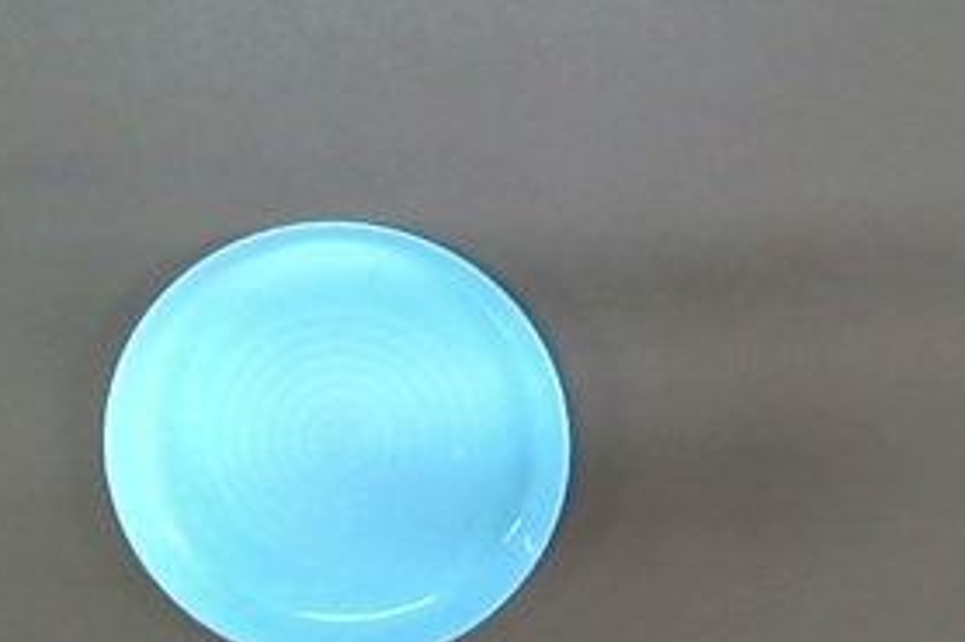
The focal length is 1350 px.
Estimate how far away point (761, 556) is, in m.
0.573
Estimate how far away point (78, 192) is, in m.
0.533
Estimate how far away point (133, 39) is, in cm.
52.2
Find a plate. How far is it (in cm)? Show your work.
Position in the image: (338, 438)
Opposite edges: (105, 444), (567, 444)
Apparent size = 567 - 105 = 462 px
Real size ≈ 18.7 cm
Depth = focal length · real size / apparent size = 1350 · 18.7 / 462 = 54.6 cm
